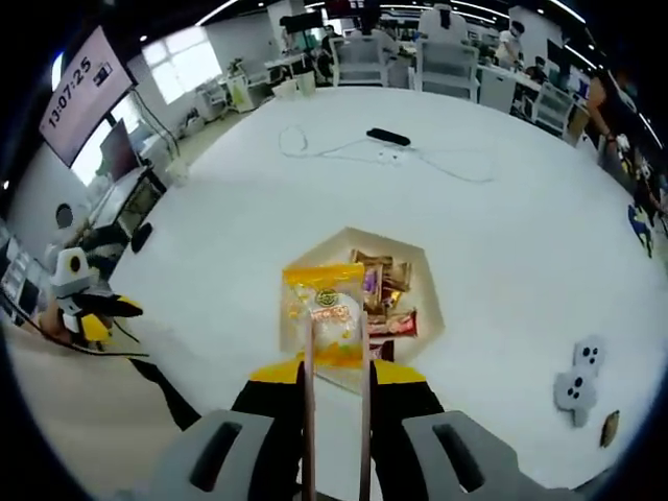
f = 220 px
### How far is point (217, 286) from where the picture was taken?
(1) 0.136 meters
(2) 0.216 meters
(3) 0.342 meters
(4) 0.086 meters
(3)

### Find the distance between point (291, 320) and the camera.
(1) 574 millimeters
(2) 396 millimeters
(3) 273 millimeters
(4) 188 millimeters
(3)

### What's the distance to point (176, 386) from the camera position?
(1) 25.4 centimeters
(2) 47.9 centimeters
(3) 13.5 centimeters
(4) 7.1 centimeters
(1)

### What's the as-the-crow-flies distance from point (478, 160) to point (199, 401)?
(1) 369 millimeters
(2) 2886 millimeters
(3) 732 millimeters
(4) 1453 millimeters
(3)

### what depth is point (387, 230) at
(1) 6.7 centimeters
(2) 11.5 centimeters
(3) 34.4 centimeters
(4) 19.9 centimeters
(3)

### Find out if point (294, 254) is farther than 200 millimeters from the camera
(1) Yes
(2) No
(1)

